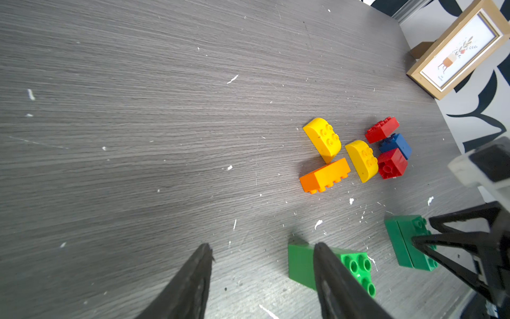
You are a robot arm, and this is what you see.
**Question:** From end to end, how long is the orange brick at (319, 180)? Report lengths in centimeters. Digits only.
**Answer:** 6.9

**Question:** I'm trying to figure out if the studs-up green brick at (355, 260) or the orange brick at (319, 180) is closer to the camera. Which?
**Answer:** studs-up green brick

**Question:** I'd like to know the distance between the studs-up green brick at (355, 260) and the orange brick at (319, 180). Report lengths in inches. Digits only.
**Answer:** 3.5

